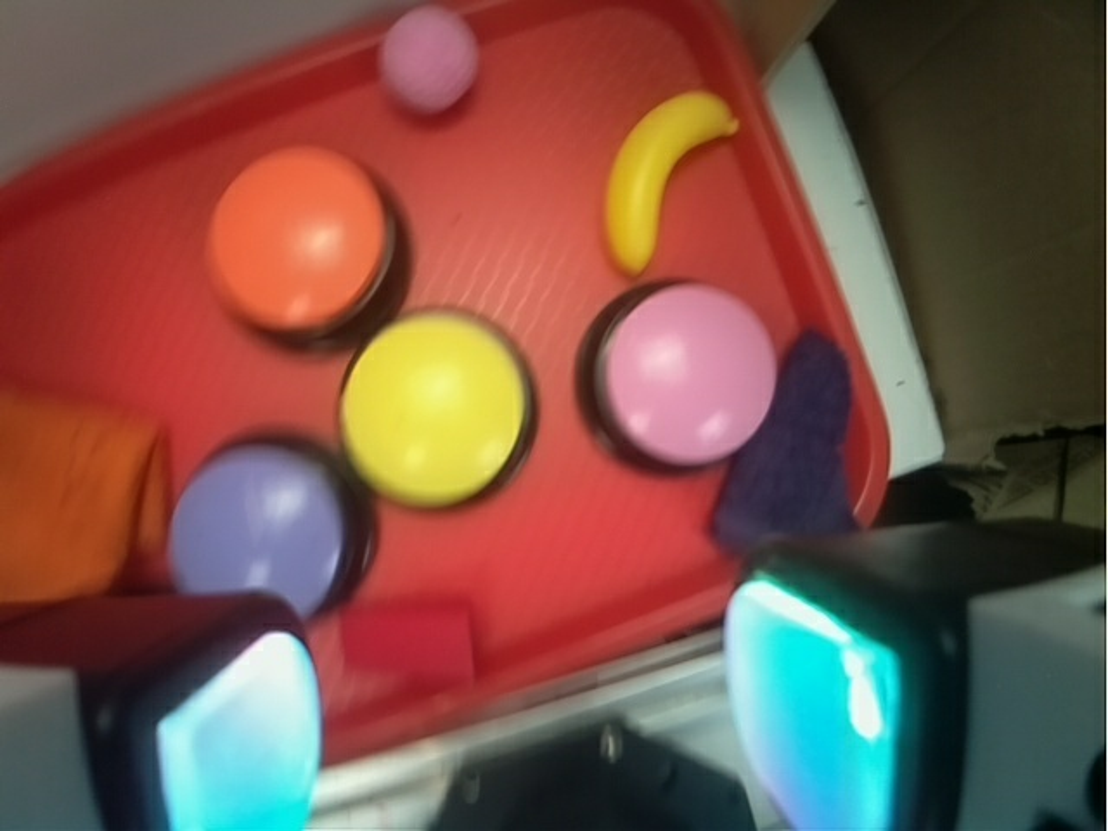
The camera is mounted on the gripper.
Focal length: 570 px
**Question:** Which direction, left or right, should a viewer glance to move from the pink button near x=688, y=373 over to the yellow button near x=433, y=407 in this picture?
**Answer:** left

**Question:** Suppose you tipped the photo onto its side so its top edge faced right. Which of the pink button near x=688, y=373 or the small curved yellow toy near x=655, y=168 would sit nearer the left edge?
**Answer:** the pink button

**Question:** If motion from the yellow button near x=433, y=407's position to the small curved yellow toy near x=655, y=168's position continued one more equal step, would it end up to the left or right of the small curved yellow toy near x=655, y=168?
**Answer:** right

